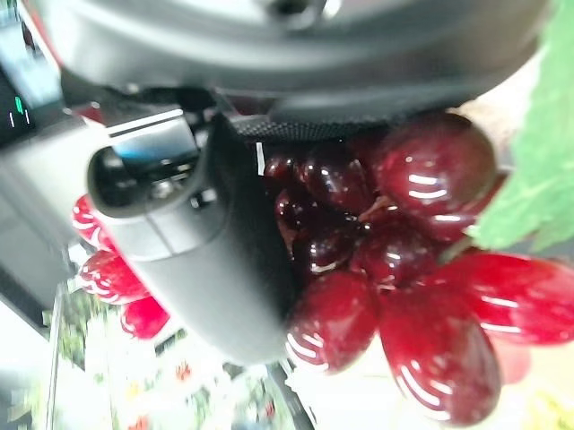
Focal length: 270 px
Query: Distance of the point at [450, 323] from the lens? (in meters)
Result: 0.065 meters
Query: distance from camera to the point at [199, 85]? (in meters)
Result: 0.048 meters
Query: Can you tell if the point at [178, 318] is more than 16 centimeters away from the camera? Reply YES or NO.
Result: NO
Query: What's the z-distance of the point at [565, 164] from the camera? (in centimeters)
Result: 7.0 centimeters
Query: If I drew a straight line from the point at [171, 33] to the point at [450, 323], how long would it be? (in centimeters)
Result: 8.1 centimeters
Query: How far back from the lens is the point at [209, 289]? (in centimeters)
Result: 6.0 centimeters
